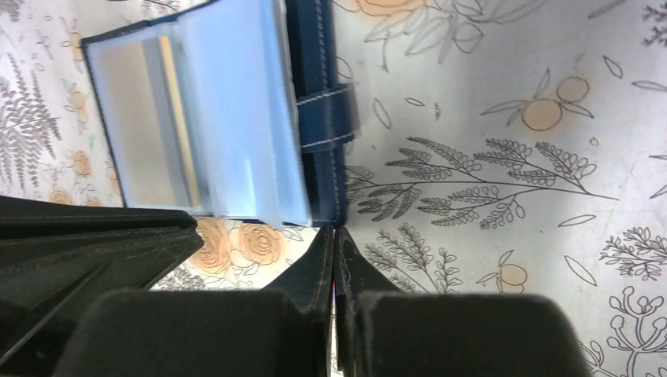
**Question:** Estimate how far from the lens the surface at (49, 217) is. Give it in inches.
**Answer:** approximately 5.0 in

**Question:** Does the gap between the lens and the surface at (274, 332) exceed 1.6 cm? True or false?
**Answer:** true

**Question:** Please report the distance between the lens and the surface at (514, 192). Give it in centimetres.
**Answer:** approximately 12.2 cm

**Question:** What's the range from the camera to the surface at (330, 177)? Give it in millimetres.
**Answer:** approximately 144 mm

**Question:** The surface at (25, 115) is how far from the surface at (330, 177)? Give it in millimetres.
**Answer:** approximately 256 mm

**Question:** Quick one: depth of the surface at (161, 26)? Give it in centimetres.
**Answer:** approximately 16.0 cm

